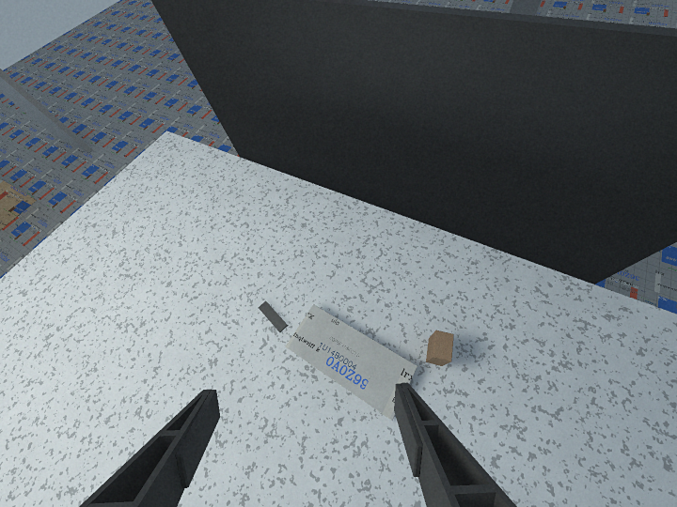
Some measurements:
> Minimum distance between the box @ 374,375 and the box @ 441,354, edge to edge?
0.02 metres
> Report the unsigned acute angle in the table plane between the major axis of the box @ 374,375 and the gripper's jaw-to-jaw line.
34 degrees
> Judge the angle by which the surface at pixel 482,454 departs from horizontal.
0 degrees
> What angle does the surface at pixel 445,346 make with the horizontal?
0 degrees
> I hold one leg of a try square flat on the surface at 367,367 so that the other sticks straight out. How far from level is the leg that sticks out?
90 degrees
